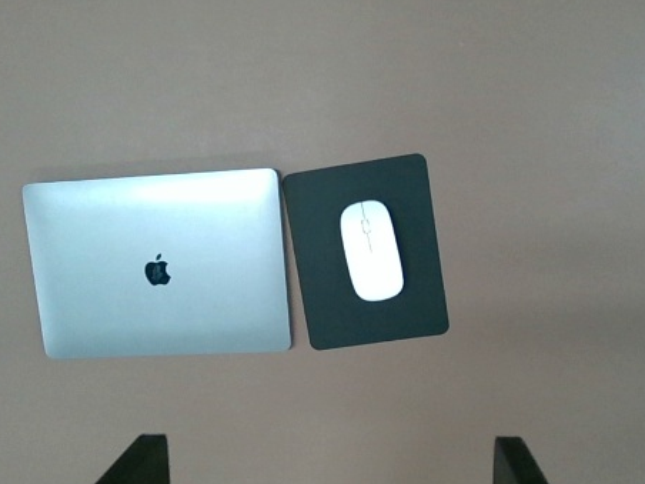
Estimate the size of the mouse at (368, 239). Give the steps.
Physical size ≈ 11.4 cm
Edge pixels: (360, 201), (381, 300)
Size in pixels = √((381 − 360)² + (300 − 201)²) = 101 px
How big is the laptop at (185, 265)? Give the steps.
Physical size ≈ 30.4 cm
Edge pixels: (33, 275), (283, 259)
Size in pixels = √((283 − 33)² + (275 − 259)²) = 251 px
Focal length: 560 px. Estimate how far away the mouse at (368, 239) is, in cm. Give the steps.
Depth = focal length × physical size / size in pixels = 560 × 11.4 / 101 = 63.2 cm
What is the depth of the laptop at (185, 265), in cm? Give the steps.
Depth = focal length × physical size / size in pixels = 560 × 30.4 / 251 = 67.8 cm
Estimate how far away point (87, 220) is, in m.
0.641
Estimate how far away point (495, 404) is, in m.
0.651
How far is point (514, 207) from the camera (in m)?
0.620
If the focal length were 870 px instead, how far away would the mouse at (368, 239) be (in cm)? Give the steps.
Depth = focal length × physical size / size in pixels = 870 × 11.4 / 101 = 98.2 cm
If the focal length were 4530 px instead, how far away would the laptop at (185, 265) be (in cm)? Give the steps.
Depth = focal length × physical size / size in pixels = 4530 × 30.4 / 251 = 548.7 cm
